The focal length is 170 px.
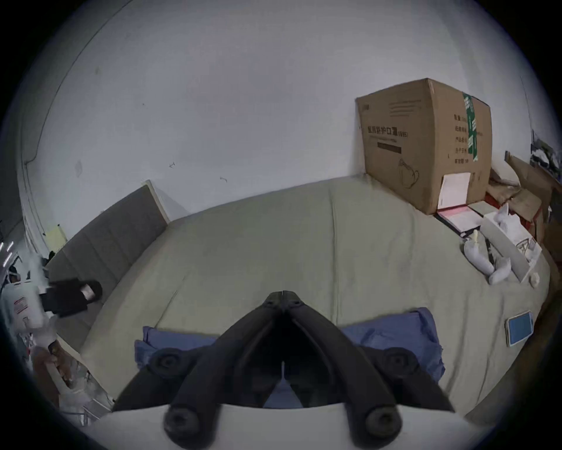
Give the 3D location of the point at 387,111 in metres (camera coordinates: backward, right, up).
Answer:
(-0.524, 0.478, 0.509)

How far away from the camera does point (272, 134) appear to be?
88.3cm

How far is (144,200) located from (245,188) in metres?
0.748

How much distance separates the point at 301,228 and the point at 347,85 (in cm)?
92.1

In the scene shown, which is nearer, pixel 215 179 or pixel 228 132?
pixel 228 132

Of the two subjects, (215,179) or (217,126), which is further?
(215,179)

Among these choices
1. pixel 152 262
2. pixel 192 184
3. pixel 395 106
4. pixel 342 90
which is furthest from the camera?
pixel 192 184

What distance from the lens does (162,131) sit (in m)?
0.812

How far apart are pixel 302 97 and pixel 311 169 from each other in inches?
17.81

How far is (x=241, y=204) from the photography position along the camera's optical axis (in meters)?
0.980

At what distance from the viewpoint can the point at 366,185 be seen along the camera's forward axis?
811mm

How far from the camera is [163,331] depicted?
1.059 feet

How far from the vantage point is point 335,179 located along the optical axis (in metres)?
0.979

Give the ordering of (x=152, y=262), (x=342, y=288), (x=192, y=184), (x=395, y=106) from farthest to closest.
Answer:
(x=192, y=184), (x=152, y=262), (x=395, y=106), (x=342, y=288)

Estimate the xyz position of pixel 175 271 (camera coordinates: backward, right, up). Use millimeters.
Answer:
(-555, -418, -181)

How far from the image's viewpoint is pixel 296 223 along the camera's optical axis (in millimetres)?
633

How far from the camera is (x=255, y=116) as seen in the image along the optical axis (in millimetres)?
825

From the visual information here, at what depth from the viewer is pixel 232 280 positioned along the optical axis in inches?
17.90

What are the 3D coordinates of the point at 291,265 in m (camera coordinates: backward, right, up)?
(-0.451, 0.031, -0.112)

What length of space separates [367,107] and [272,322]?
1042 millimetres

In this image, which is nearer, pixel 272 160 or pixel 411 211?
pixel 411 211

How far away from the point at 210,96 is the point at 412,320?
4.201 feet

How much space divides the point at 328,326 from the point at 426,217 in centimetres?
65.4
